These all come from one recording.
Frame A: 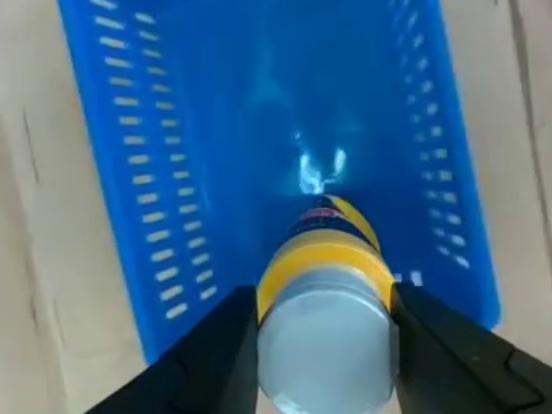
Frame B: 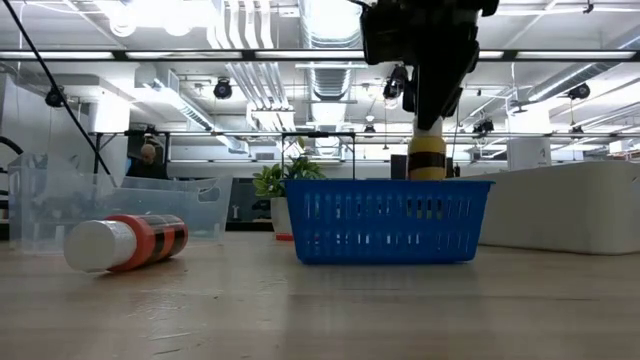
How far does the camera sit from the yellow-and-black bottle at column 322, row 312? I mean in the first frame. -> 3.6 in
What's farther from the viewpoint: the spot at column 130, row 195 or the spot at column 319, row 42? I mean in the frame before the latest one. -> the spot at column 319, row 42
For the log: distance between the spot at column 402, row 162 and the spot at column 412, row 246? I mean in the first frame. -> 1.3 in
